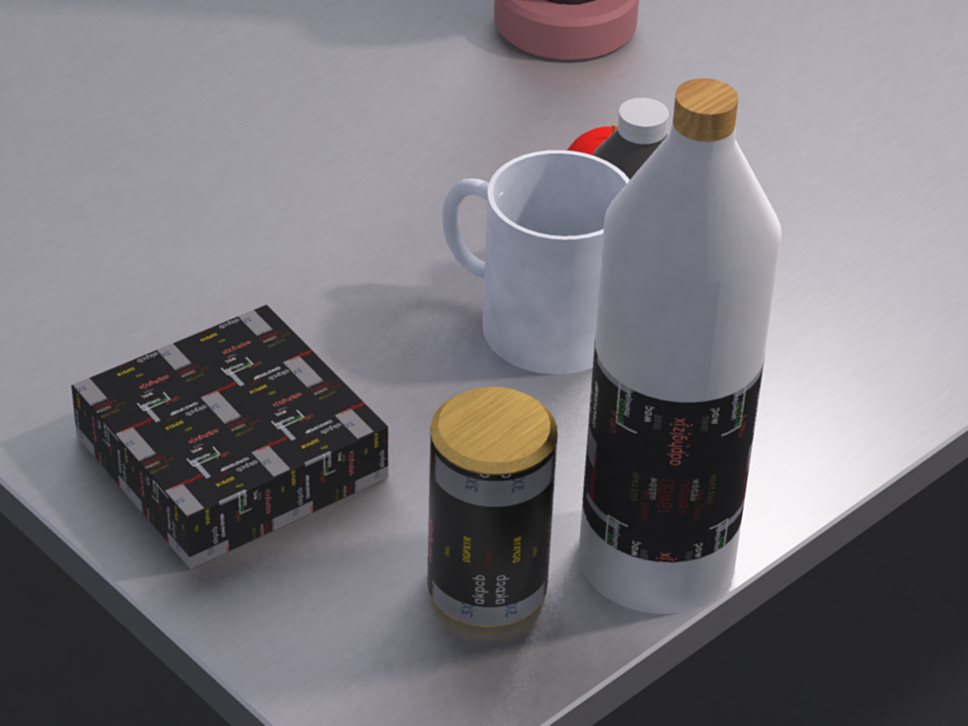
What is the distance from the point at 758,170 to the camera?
1639 millimetres

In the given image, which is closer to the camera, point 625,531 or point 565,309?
point 625,531

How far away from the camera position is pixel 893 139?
5.480ft

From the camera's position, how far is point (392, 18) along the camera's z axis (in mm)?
1766

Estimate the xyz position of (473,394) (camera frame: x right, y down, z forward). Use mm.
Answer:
(-6, 16, 1276)

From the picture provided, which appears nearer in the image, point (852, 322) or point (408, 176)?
point (852, 322)

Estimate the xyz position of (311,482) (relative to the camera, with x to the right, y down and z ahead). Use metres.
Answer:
(-0.096, 0.067, 1.363)

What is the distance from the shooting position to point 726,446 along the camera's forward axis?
1256mm

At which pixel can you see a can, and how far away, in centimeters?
(490,506), 125.2 centimeters

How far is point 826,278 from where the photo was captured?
5.095 feet

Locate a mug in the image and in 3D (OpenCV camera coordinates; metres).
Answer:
(536,267), at (0.030, -0.056, 1.424)

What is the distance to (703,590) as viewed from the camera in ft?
4.34

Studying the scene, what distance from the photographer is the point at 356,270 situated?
1545mm

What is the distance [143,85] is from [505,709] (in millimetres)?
614

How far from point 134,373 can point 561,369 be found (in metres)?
0.26

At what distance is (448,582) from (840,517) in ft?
0.80

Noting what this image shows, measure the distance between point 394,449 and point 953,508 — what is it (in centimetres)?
144.0

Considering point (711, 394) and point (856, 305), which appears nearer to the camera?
point (711, 394)

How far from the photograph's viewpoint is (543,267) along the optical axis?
4.668 feet
